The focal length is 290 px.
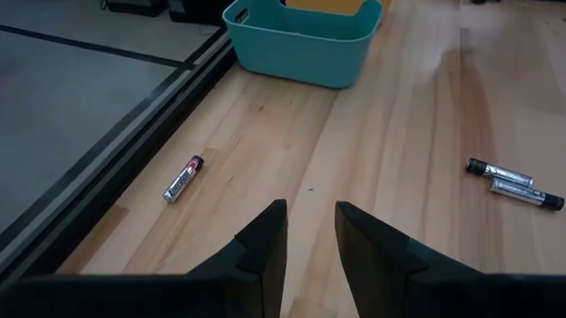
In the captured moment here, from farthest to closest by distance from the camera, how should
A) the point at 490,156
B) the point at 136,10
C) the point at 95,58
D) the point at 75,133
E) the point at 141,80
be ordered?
the point at 136,10
the point at 95,58
the point at 141,80
the point at 75,133
the point at 490,156

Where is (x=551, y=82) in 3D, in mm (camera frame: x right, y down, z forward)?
(277, -79, 302)

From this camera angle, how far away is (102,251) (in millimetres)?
202

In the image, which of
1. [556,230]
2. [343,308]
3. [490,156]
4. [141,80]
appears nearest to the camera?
[343,308]

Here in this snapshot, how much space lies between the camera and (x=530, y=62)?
1.073 feet

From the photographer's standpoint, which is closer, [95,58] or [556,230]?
[556,230]

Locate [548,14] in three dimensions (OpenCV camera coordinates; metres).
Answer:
(0.358, -0.196, 0.396)

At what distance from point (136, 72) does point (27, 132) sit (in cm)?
65.7

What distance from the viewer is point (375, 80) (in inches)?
12.48

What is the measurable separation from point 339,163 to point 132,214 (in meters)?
0.167

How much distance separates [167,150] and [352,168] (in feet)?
0.531

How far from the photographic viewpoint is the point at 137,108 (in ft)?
5.268

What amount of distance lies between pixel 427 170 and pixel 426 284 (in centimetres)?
20.7

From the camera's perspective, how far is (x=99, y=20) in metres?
2.329

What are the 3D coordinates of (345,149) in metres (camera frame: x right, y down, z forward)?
(0.054, -0.008, 0.254)

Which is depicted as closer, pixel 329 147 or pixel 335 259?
pixel 335 259

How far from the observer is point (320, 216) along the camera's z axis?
213 millimetres

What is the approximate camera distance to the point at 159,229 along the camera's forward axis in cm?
21.1

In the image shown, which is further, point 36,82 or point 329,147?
point 36,82

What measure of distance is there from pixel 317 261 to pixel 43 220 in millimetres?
187

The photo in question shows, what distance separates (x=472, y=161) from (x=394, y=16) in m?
0.270

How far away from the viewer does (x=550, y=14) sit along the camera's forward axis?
0.394 metres

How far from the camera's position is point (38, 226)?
0.194 m
